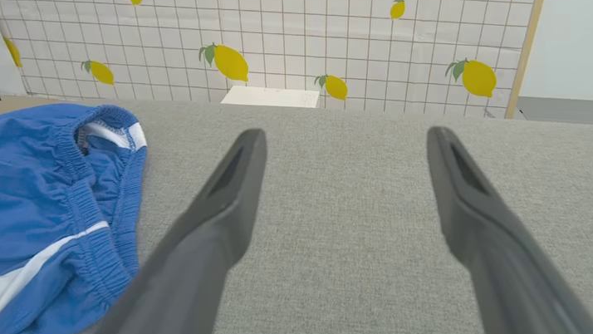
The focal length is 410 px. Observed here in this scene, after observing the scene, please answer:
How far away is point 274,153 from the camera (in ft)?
1.250

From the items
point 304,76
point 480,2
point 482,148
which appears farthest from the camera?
point 304,76

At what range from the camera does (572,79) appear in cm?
102.3

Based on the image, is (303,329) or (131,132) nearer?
(303,329)

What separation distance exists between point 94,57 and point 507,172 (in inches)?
40.07

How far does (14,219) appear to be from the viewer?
0.278 meters

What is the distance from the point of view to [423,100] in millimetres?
953

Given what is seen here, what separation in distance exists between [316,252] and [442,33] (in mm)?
738

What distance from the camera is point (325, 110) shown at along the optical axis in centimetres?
47.1

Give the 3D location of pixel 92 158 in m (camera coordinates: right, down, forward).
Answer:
(-0.170, -0.009, 0.353)

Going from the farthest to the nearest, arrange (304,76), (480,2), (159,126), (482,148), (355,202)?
1. (304,76)
2. (480,2)
3. (159,126)
4. (482,148)
5. (355,202)

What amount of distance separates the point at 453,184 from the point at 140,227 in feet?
0.882

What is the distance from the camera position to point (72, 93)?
43.04 inches

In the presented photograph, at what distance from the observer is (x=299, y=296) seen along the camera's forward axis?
25.7 cm

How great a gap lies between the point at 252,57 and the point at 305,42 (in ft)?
0.449

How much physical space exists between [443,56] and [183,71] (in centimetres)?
63.1

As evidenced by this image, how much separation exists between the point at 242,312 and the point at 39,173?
0.179 meters

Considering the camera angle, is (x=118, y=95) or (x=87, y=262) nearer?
(x=87, y=262)

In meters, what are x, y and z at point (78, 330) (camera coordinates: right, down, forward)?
(-0.119, 0.089, 0.242)

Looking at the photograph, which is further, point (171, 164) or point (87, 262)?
point (171, 164)

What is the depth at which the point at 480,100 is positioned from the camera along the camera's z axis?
36.58 inches

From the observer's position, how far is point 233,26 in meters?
0.920

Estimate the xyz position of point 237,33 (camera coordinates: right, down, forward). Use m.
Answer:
(-0.140, -0.314, 0.929)
